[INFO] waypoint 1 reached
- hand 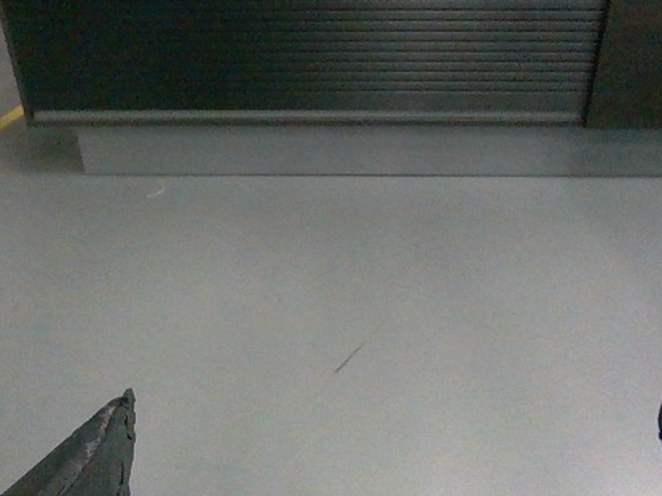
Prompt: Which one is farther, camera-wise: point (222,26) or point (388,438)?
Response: point (222,26)

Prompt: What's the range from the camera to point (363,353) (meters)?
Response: 1.02

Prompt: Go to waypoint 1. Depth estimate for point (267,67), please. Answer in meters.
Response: 1.45

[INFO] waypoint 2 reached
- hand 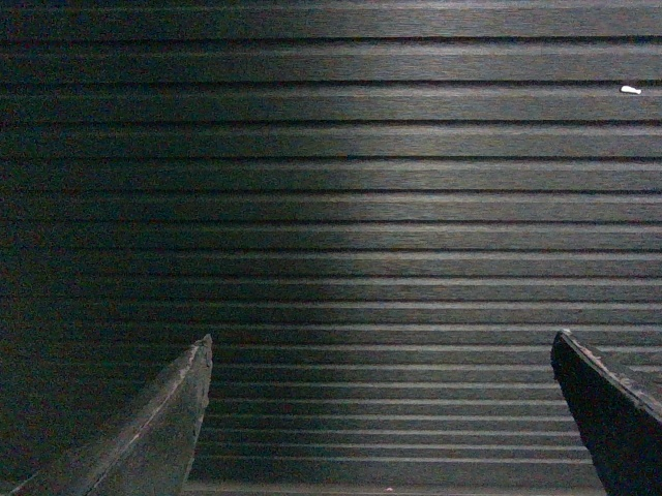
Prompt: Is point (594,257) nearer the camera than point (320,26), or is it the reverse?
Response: point (320,26)

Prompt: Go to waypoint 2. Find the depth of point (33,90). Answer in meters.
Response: 0.26

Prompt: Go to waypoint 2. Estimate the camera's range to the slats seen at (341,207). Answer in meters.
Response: 0.30

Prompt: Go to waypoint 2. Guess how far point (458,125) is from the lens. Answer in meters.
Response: 0.26

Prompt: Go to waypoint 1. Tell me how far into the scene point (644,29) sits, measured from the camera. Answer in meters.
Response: 1.37

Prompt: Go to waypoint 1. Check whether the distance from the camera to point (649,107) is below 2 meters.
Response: Yes.

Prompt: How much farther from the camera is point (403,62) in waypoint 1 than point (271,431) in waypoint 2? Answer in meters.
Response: 1.01

